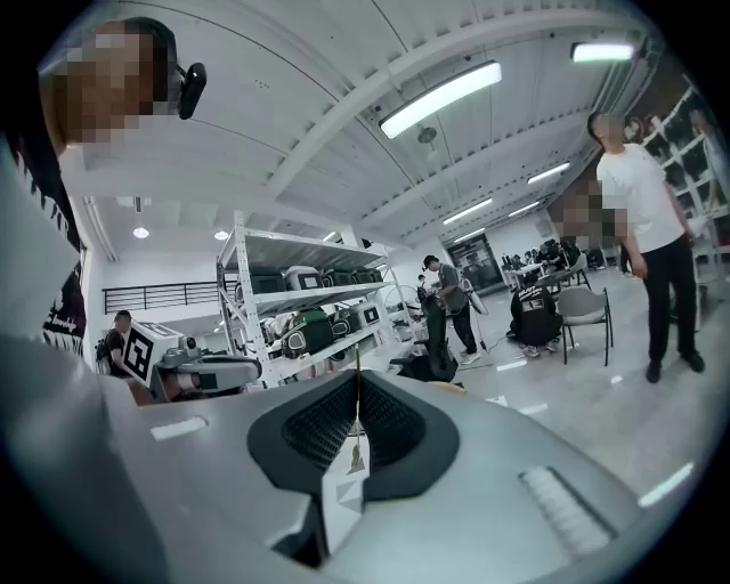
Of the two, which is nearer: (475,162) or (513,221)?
(475,162)

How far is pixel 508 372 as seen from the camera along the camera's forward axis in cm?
144.7

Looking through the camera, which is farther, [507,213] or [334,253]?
[507,213]

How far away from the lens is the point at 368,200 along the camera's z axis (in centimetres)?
274.9

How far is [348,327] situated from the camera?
4.826 feet

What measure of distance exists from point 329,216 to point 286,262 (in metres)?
1.320

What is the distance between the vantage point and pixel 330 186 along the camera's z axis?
7.030ft

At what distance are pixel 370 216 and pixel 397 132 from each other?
6.620 ft

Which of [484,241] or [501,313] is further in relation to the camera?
[484,241]

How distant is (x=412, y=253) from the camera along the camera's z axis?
524.1 cm

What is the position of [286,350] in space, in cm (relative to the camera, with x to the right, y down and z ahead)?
(-54.8, 45.4, 112.6)

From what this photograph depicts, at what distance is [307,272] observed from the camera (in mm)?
1334

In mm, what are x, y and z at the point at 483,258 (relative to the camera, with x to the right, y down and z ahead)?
(3572, -861, 4535)

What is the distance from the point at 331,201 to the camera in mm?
2473

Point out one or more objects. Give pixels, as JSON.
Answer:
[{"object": "spoon", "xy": [358, 424]}]

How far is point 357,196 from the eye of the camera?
2559 mm

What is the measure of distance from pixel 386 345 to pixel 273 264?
1785mm

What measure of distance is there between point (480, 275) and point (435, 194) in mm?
3021
